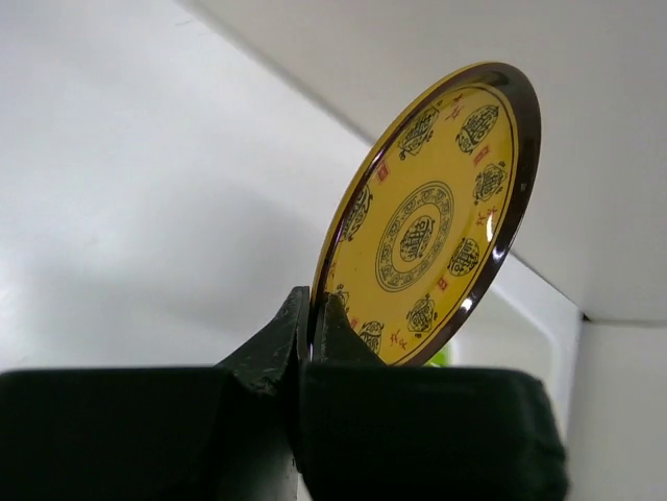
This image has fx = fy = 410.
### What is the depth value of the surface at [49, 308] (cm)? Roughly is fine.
36 cm.

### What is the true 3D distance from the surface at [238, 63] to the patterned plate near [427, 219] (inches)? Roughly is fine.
The distance is about 16 in.

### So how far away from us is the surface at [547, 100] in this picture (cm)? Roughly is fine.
42 cm from the camera.

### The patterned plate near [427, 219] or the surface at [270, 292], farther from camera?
The surface at [270, 292], I'd say.

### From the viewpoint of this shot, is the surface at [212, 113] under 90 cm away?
yes

